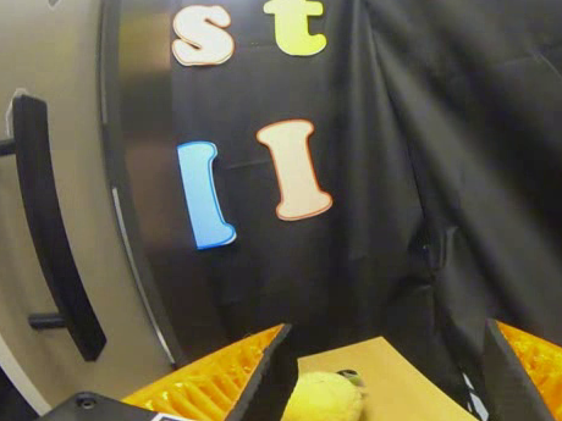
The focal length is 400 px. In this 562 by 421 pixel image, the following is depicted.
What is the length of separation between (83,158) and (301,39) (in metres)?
0.992

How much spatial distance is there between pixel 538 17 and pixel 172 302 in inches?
32.08

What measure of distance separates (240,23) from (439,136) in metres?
0.709

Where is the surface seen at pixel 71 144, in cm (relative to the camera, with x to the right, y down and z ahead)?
(-20.4, -6.1, 33.0)

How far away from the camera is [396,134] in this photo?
3.534ft

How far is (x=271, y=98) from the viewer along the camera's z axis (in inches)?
42.60

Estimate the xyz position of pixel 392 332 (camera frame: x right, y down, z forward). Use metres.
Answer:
(0.317, 0.429, 1.104)

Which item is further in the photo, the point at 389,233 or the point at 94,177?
the point at 389,233

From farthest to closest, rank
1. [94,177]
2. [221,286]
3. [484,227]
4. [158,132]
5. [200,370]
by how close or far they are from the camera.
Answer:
[221,286]
[484,227]
[158,132]
[94,177]
[200,370]

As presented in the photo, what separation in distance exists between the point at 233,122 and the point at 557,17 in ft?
2.750

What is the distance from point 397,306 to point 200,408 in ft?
3.611

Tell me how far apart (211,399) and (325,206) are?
1019 millimetres

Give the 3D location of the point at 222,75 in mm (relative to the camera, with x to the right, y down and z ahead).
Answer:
(-180, -420, 1036)

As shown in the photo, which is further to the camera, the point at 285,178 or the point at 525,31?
the point at 285,178

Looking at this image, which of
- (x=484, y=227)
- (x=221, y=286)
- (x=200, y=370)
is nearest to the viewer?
(x=200, y=370)

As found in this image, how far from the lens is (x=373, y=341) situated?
0.931 meters

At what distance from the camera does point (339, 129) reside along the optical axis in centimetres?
113.9

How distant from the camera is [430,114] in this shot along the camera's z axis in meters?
0.938

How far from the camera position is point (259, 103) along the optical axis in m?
1.070

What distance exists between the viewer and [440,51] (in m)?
0.846

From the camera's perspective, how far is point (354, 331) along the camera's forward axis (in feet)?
3.699

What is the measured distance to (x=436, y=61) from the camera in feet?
2.841

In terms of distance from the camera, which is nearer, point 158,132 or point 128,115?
point 128,115
